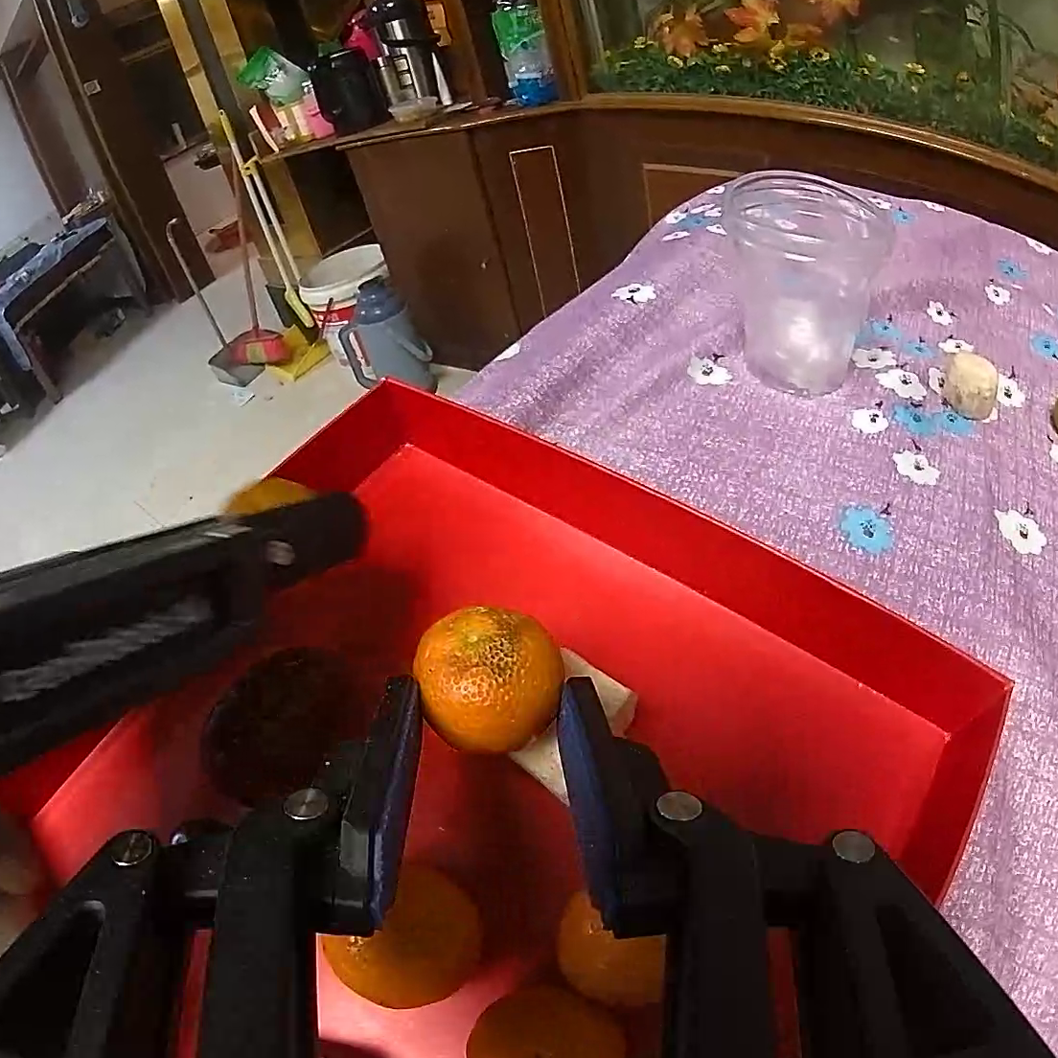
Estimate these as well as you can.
**If this photo were mirrored horizontally, which would appear on the left, the orange seen at (488, 679) or the dark fruit seen at (281, 721)?**
the orange

**From the camera's view, which side of the dark fruit seen at (281, 721) should you push, left or right, to slide it toward the orange seen at (488, 679)?**
left

